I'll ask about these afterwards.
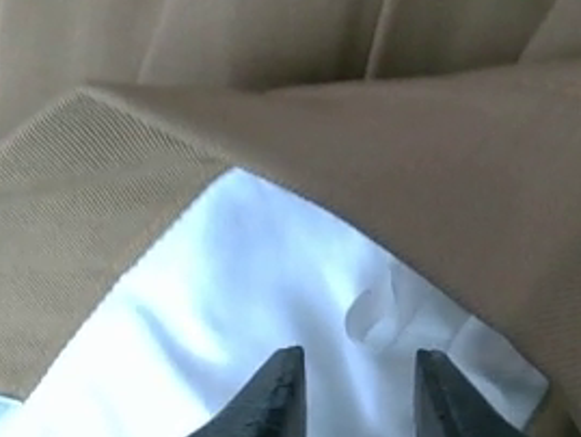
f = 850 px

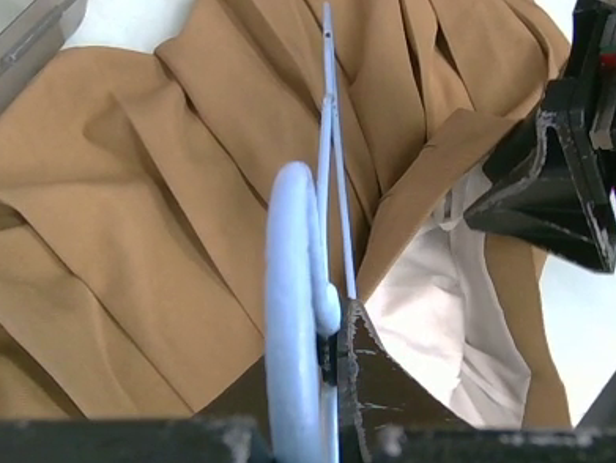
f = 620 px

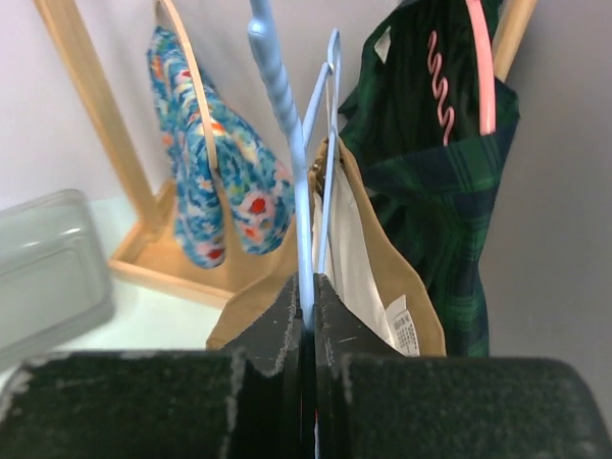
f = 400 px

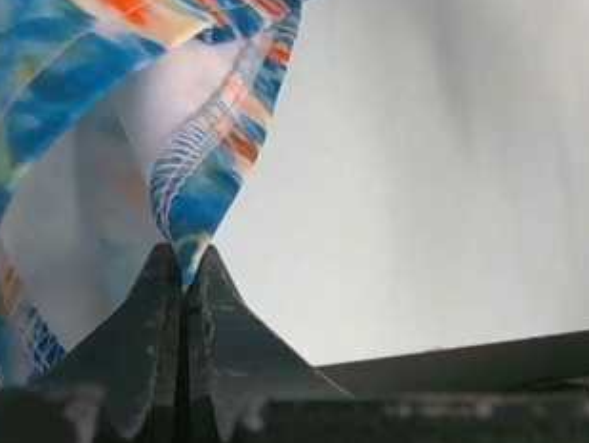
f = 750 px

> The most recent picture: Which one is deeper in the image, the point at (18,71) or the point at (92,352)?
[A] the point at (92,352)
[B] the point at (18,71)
B
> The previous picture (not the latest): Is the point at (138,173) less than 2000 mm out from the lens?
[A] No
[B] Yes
B
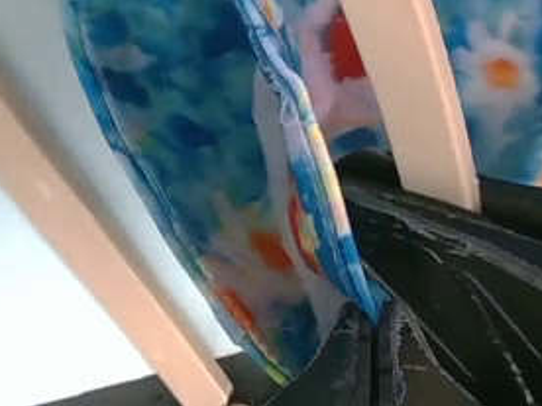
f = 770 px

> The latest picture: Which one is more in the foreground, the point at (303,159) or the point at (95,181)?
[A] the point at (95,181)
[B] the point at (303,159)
B
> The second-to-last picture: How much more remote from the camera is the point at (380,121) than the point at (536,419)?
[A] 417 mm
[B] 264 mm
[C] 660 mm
A
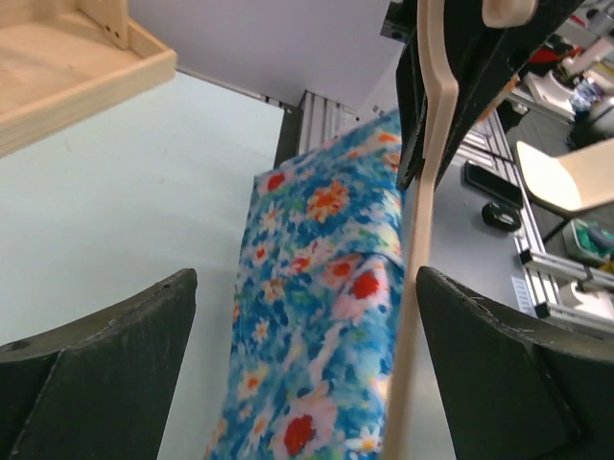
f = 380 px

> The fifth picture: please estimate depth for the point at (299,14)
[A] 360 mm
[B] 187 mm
B
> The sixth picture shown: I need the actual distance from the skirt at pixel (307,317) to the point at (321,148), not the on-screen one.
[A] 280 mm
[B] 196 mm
B
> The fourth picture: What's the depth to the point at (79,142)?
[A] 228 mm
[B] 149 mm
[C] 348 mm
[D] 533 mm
B
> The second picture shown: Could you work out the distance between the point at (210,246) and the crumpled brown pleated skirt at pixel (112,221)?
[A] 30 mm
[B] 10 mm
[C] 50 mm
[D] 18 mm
C
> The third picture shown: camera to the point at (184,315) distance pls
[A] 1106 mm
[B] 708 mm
B
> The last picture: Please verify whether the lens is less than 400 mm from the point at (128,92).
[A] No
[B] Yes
A
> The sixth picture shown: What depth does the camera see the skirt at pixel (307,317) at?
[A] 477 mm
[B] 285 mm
B
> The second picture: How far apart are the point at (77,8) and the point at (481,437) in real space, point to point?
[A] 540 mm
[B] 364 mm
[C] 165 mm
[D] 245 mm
B
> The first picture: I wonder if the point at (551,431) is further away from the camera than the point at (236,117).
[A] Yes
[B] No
A
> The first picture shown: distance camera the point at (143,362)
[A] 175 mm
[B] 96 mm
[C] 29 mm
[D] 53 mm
A
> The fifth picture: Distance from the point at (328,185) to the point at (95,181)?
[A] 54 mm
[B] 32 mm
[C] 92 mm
C
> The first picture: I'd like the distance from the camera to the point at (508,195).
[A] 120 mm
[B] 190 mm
A
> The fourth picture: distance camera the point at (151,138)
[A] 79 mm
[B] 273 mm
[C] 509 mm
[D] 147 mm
D
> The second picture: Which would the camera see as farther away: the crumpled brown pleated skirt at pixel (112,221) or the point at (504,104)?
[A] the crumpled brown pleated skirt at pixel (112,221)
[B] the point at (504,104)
B
